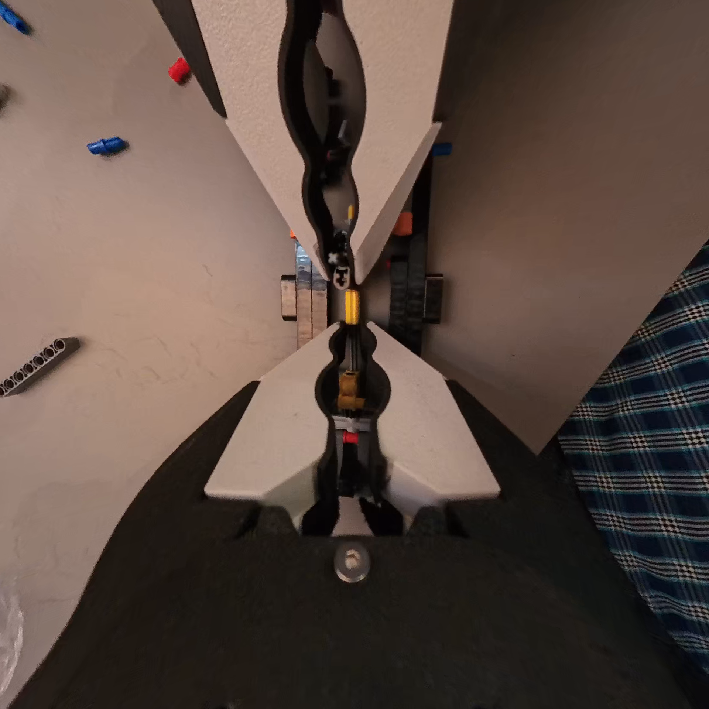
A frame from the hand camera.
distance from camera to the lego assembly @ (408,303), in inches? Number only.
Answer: 5.7
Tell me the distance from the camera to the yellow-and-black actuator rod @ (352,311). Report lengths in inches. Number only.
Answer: 5.6
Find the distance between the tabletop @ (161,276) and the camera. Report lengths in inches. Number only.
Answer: 6.3
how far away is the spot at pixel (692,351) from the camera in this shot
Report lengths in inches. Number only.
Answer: 6.0
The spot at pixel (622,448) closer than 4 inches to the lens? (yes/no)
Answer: no
